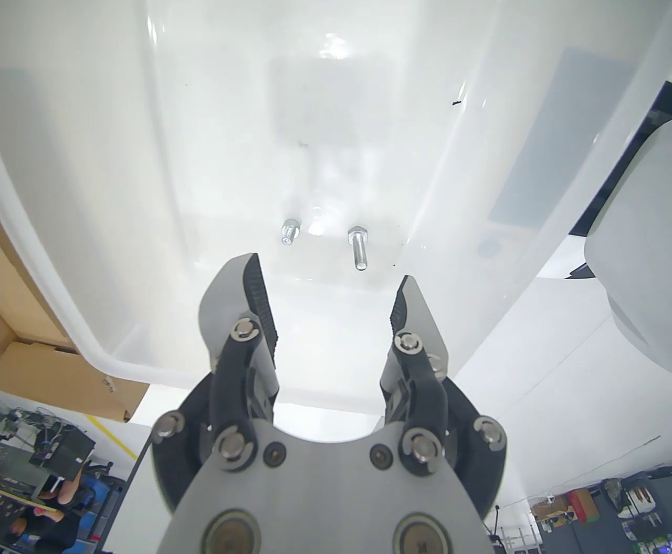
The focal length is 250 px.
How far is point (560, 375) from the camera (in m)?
1.405
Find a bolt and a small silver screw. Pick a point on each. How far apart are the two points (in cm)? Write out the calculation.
Bolt: at (358, 235), depth ≈ 17.9 cm
Small silver screw: at (290, 227), depth ≈ 17.6 cm
Offset across the image ≈ 4.8 cm
Depth offset = 17.9 - 17.6 = 0.3 cm
Distance = sqrt(offset across the image^2 + depth offset^2) = sqrt(4.8^2 + 0.3^2) = 4.8 cm
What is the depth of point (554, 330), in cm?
117.0
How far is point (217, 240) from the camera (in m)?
0.193
